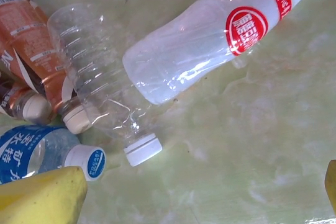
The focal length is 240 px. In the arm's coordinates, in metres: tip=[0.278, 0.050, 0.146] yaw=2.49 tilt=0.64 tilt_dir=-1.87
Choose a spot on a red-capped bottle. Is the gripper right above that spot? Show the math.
Red-capped bottle: at (217, 43)
Spot straight below the gripper: (241, 142)
Error right in the image ≈ -0.010 m
Error up in the image ≈ 0.081 m
Image right, in the arm's axes = (cos(yaw), sin(yaw)) = (cos(2.49), sin(2.49)) = (-0.795, 0.606)
Image up, in the arm's axes = (-sin(yaw), cos(yaw)) = (-0.606, -0.795)
Move = error right · image right + error up · image up = -0.010 · (-0.795, 0.606) + 0.081 · (-0.606, -0.795) = (-0.041, -0.070) m
Goal = tip + move = (0.278, 0.050) + (-0.041, -0.070) = (0.237, -0.020) m
Distance to move = √((-0.041)² + (-0.070)²) = 0.081 m
Lined up (within 0.02 m)? 0.081 ≥ 0.02, so no
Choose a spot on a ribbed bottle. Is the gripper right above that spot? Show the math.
Ribbed bottle: at (100, 81)
Spot straight below the gripper: (241, 142)
Error right in the image ≈ -0.118 m
Error up in the image ≈ 0.058 m
Image right, in the arm's axes = (cos(yaw), sin(yaw)) = (cos(2.49), sin(2.49)) = (-0.795, 0.606)
Image up, in the arm's axes = (-sin(yaw), cos(yaw)) = (-0.606, -0.795)
Move = error right · image right + error up · image up = -0.118 · (-0.795, 0.606) + 0.058 · (-0.606, -0.795) = (0.059, -0.118) m
Goal = tip + move = (0.278, 0.050) + (0.059, -0.118) = (0.337, -0.068) m
Distance to move = √(0.059² + (-0.118)²) = 0.132 m
Lined up (within 0.02 m)? 0.132 ≥ 0.02, so no
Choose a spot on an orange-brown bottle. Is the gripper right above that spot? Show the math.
Orange-brown bottle: at (31, 50)
Spot straight below the gripper: (241, 142)
Error right in the image ≈ -0.187 m
Error up in the image ≈ 0.090 m
Image right, in the arm's axes = (cos(yaw), sin(yaw)) = (cos(2.49), sin(2.49)) = (-0.795, 0.606)
Image up, in the arm's axes = (-sin(yaw), cos(yaw)) = (-0.606, -0.795)
Move = error right · image right + error up · image up = -0.187 · (-0.795, 0.606) + 0.090 · (-0.606, -0.795) = (0.094, -0.185) m
Goal = tip + move = (0.278, 0.050) + (0.094, -0.185) = (0.372, -0.135) m
Distance to move = √(0.094² + (-0.185)²) = 0.208 m
Lined up (within 0.02 m)? 0.208 ≥ 0.02, so no
